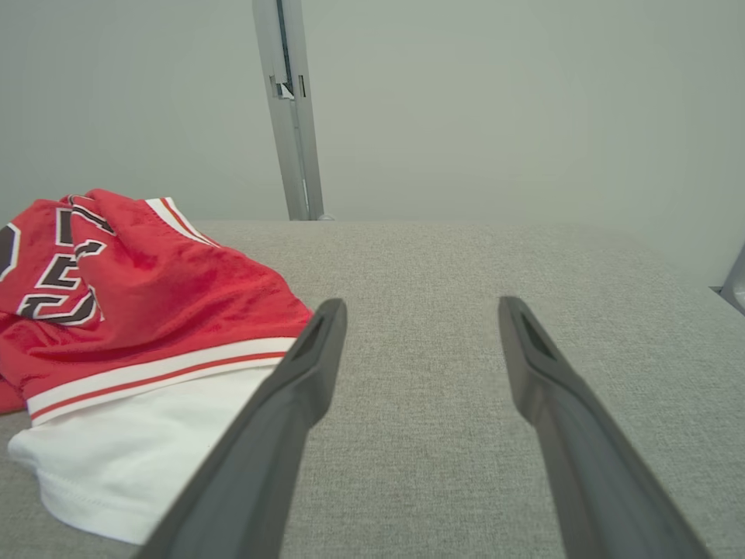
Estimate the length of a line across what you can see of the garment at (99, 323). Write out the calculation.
Physical size ≈ 16.8 cm
Edges: (9, 454), (178, 211)
Apparent size = sqrt((178 - 9)^2 + (454 - 211)^2) = 296 px
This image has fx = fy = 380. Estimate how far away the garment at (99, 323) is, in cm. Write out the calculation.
Depth = focal length * physical size / apparent size = 380 * 16.8 / 296 = 21.6 cm
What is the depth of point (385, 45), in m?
0.60
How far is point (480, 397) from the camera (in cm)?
24.0
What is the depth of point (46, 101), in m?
0.61
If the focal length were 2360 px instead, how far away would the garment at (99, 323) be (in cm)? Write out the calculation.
Depth = focal length * physical size / apparent size = 2360 * 16.8 / 296 = 133.9 cm
